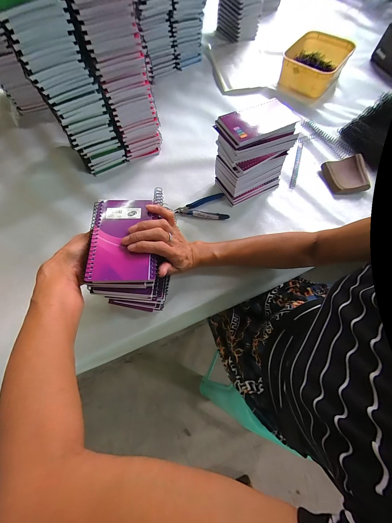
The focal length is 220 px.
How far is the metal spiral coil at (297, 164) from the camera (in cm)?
55.6
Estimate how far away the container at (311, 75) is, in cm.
67.6
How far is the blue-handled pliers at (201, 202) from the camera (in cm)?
49.0
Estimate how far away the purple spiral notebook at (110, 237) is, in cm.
30.8
